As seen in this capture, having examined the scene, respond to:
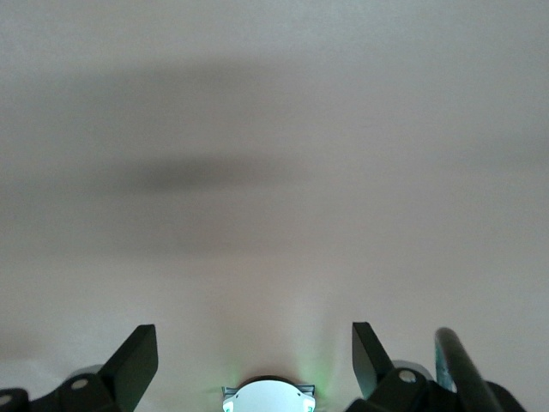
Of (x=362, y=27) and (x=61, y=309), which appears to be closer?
(x=362, y=27)

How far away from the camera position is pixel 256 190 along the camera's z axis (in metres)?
0.466

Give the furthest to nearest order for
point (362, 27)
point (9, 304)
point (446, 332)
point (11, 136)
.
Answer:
point (9, 304), point (11, 136), point (362, 27), point (446, 332)

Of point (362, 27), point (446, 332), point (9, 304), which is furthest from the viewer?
point (9, 304)

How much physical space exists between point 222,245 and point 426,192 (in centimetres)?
30.9

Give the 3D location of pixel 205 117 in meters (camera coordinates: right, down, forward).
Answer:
(-0.090, -0.114, 0.420)

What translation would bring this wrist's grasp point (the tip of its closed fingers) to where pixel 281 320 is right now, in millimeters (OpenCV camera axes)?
(20, 139, 417)

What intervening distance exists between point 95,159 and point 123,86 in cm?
10.9

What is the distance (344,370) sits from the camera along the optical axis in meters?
0.645

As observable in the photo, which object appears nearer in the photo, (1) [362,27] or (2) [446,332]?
(2) [446,332]

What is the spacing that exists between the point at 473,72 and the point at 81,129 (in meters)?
0.494

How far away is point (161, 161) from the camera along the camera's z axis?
446 millimetres

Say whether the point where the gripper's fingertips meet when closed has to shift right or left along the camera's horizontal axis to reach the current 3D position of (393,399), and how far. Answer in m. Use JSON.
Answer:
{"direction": "right", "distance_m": 0.044}

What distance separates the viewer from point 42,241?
1.650ft

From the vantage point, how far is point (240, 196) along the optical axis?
1.542ft

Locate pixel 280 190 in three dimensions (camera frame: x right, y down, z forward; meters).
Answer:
(0.005, -0.023, 0.467)

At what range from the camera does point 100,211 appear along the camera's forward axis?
48.1 cm

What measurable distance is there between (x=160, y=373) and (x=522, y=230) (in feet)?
2.238

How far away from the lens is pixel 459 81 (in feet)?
1.321

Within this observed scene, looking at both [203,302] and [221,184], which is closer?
[221,184]

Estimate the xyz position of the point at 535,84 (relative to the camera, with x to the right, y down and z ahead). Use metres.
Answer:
(0.318, -0.151, 0.404)

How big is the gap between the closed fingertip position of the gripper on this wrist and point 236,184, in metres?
0.315

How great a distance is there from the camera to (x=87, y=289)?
1.792 feet

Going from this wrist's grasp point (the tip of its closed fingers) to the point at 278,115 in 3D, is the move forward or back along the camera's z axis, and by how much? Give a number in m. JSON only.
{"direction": "forward", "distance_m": 0.256}

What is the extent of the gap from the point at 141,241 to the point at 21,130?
211 millimetres

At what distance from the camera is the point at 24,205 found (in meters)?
0.475

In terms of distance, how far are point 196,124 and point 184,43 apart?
0.093 meters
